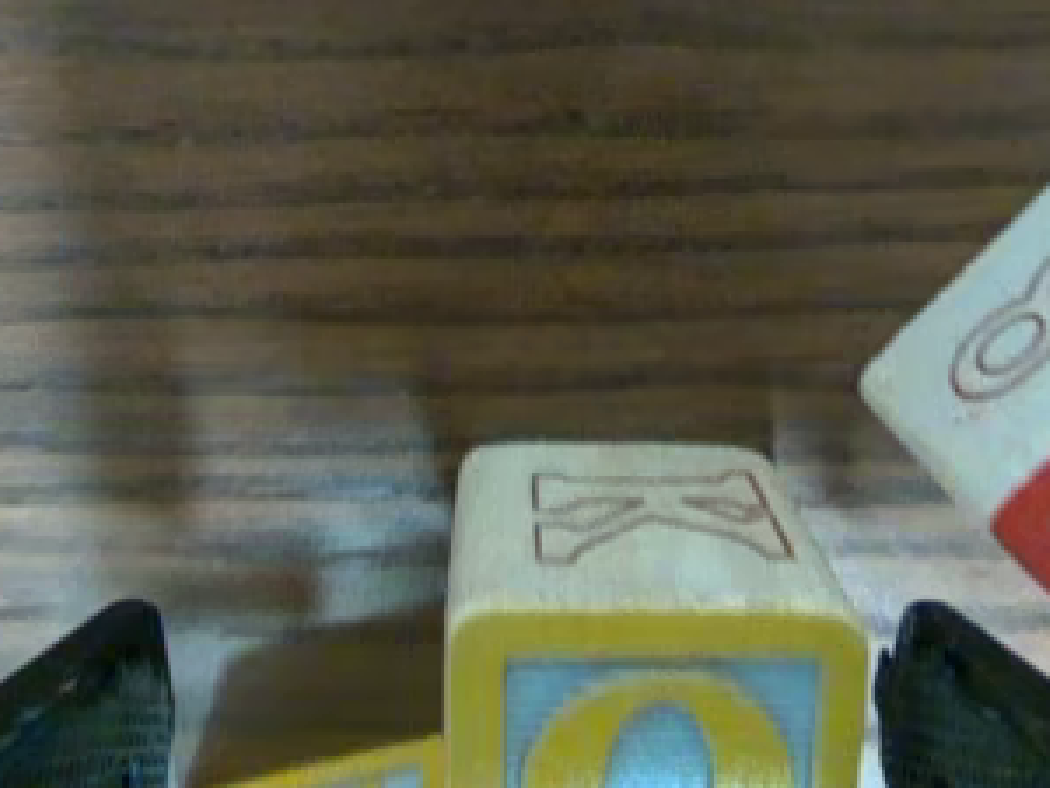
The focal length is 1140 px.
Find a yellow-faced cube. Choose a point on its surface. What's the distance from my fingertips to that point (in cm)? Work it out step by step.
Where the fingertips would meet: at (506, 669), depth ≈ 9.5 cm
Yellow-faced cube: at (652, 618), depth ≈ 7.8 cm
Ahead = object depth − fingertip depth = 7.8 − 9.5 = -1.7 cm
Right of the fingertips ≈ 1.0 cm
Down from the fingertips ≈ -1.0 cm
Total distance = √(ahead² + right² + down²) = √((-1.7)² + 1.0² + (-1.0)²) = 2.2 cm
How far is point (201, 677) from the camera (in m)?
0.113
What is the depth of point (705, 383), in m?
0.107
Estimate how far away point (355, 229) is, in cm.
10.4
